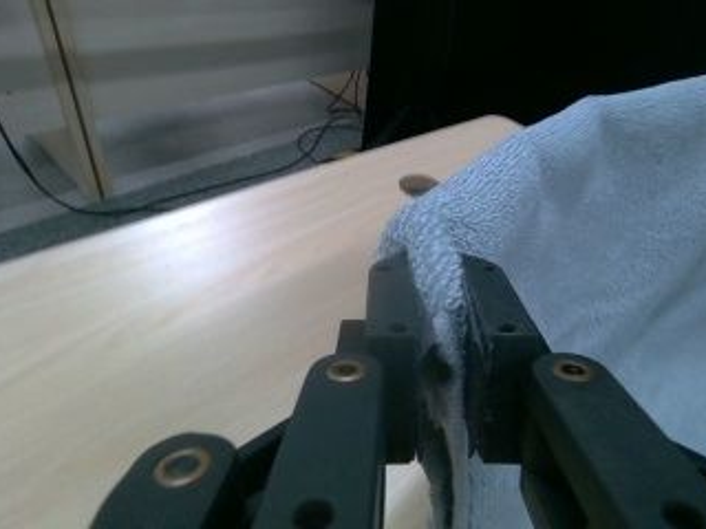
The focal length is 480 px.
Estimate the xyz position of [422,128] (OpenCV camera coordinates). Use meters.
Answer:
(0.235, -0.454, 1.591)

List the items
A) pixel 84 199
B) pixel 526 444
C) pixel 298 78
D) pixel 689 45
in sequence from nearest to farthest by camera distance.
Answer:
pixel 526 444 < pixel 689 45 < pixel 84 199 < pixel 298 78

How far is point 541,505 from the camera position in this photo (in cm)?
6.9

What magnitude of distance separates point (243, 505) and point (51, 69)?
1428mm

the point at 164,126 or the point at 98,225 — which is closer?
the point at 98,225

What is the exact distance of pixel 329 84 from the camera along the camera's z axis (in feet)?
7.216

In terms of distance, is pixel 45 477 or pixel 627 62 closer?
pixel 45 477

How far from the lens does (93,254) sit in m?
0.378

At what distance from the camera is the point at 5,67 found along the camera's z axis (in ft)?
3.716

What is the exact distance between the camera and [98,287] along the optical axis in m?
0.353

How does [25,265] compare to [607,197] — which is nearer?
[607,197]

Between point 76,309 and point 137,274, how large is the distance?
47 mm

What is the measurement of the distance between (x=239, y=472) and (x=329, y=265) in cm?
33.5

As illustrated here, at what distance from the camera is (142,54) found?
1324 millimetres

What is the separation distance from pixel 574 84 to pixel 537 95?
0.373 feet

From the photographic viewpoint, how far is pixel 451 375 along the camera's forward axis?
0.091 m

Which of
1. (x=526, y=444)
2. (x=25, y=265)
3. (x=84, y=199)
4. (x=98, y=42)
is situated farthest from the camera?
(x=84, y=199)

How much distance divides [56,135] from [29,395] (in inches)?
53.20

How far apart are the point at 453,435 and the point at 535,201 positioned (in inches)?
4.36

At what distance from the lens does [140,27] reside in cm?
128.3

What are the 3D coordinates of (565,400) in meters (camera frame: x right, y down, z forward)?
(0.030, 0.019, 0.065)

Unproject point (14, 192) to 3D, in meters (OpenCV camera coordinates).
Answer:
(-0.966, -0.206, 1.433)

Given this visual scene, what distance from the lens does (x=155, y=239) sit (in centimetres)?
39.8
